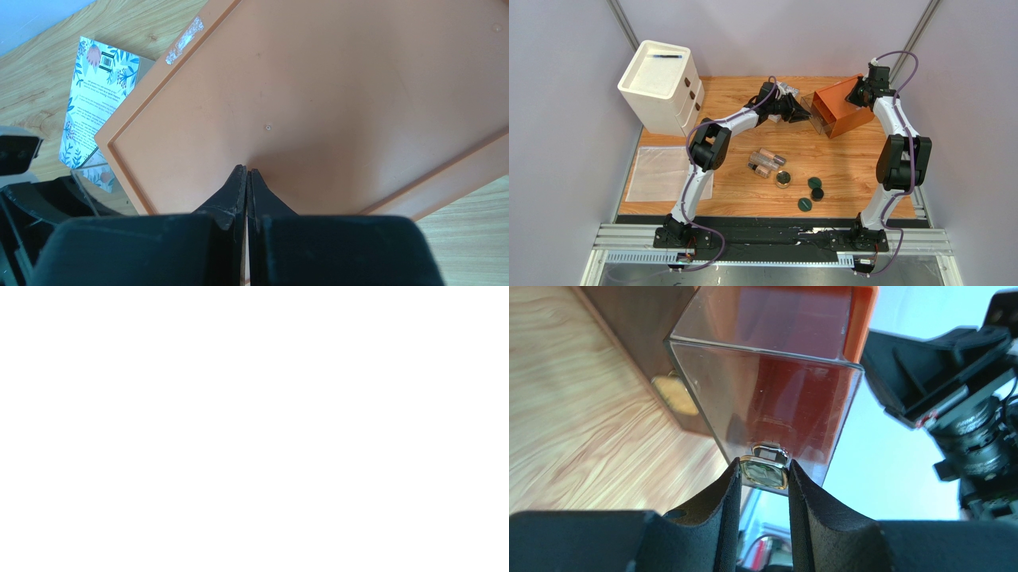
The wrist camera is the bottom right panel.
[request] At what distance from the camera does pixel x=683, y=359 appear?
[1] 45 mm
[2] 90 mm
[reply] 2
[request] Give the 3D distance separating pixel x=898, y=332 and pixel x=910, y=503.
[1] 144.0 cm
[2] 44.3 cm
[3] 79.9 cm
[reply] 2
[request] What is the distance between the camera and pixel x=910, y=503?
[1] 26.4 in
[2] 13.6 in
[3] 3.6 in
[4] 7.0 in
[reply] 1
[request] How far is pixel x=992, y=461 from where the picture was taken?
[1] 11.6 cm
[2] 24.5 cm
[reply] 2
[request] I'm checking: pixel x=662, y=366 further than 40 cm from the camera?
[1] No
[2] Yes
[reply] 1
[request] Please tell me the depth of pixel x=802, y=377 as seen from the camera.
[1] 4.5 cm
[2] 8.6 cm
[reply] 2
